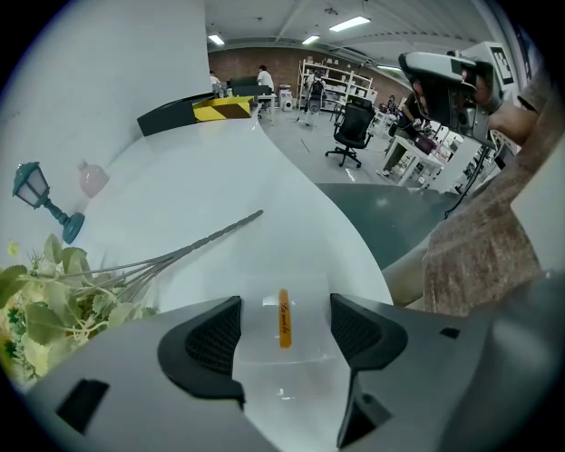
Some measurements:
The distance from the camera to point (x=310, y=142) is 2.63 meters.
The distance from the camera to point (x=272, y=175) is 0.20 meters.
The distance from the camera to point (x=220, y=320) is 0.06 meters.
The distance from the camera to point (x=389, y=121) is 3.29 meters.
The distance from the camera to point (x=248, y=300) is 0.10 meters.
